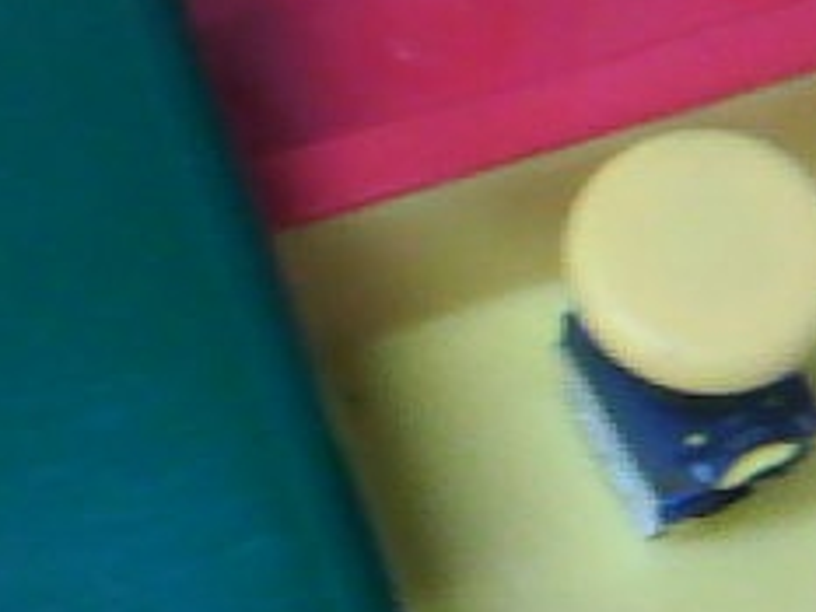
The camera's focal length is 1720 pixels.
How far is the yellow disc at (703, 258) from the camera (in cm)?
24.3
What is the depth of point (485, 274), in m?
0.31
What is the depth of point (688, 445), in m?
0.26
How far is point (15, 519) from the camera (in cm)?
23.0
